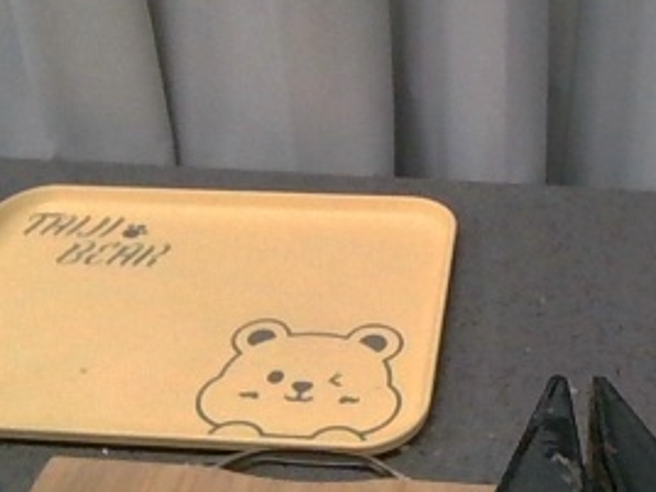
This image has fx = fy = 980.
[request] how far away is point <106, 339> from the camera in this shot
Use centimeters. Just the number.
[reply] 58.2
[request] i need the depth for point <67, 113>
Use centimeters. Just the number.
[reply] 73.5
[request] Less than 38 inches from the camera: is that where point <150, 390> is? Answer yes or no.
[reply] yes
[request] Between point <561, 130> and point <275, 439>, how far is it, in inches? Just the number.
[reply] 13.2
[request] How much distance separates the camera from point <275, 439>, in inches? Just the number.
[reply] 19.2
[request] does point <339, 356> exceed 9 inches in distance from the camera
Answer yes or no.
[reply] yes
